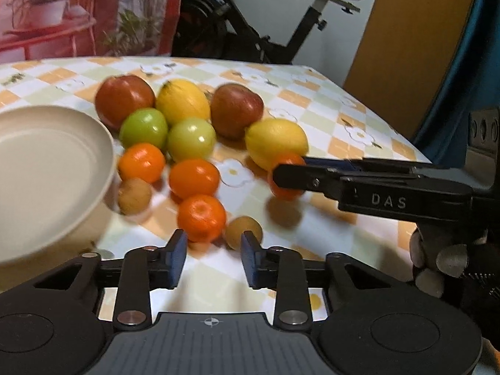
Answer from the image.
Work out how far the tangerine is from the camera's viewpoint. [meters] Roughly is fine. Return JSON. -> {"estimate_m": 0.19}
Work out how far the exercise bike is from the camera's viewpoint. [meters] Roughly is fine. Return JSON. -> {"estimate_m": 1.20}
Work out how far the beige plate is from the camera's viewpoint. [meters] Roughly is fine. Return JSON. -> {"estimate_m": 0.20}
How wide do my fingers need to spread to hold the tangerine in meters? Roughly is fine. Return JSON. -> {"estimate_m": 0.04}
